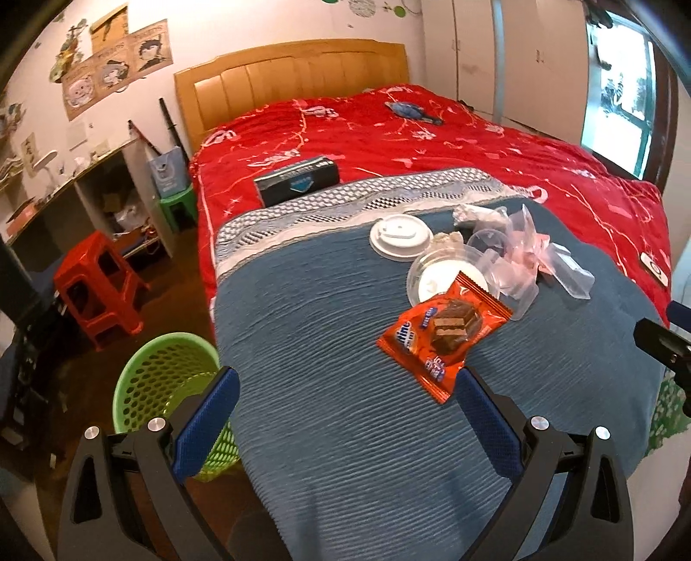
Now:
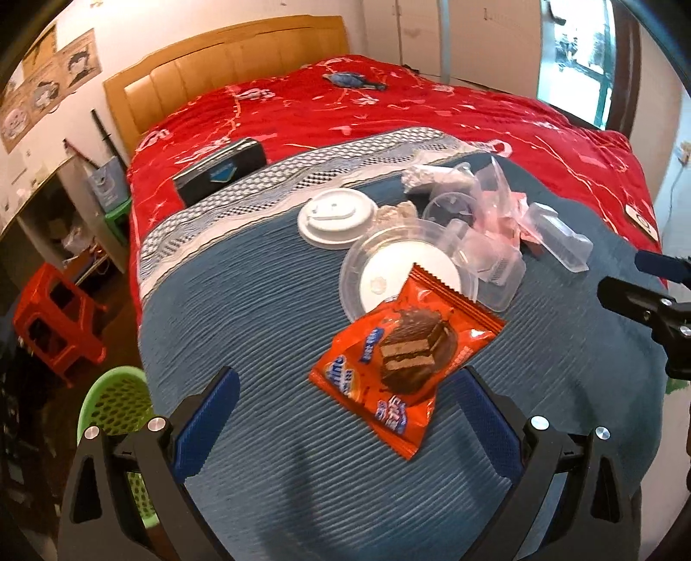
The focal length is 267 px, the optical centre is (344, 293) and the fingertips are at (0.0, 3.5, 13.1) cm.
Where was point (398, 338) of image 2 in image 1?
[445, 314]
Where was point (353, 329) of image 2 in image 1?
[414, 310]
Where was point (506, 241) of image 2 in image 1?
[526, 270]
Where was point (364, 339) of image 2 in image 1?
[424, 313]
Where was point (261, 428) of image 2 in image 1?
[330, 379]
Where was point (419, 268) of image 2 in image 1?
[462, 274]
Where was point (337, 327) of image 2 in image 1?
[400, 312]
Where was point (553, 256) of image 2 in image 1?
[561, 285]
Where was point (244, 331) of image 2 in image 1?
[323, 309]
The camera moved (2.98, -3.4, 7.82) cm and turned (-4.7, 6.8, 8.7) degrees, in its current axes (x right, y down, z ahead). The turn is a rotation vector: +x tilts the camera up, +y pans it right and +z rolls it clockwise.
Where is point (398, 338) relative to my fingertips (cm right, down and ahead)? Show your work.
In image 1: (445, 314)
Lens distortion: small
Corrected for the turn = (445, 314) rotated by (4.7, -6.8, -8.7) degrees = (410, 279)
Shift in y = 279 - 338 = -59 px
Pixels from centre = 279 - 293 = -14 px
Depth = (focal length * move down - pixels from centre * move ahead) / shift = (267 * (-3.4) - (-14) * 7.82) / (-59) = (-907.8 - (-109.48)) / (-59) = -798.32 / (-59) = 13.5 cm
Right of the camera = (x - centre x) * depth / focal length = (398 - 344) * 13.5 / 267 = 2.7 cm
Down from the camera = (y - centre y) * depth / focal length = (338 - 293) * 13.5 / 267 = 2.3 cm
From the fingertips = (right, down, depth) - fingertips = (2.7, 2.3, 13.5) - (0.0, 3.5, 13.1) = (2.7, -1.2, 0.4) cm
If I closed now, would that point be between the fingertips? maybe
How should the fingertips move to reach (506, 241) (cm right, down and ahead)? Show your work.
In image 1: (526, 270)
Lens distortion: too large to triangulate
Depth ≈ 22.9 cm
Right of the camera ≈ 16.3 cm
Down from the camera ≈ -5.3 cm
From the fingertips = (right, down, depth) - fingertips = (16.3, -5.3, 22.9) - (0.0, 3.5, 13.1) = (16.3, -8.8, 9.8) cm
If I closed now, would that point be between the fingertips? no
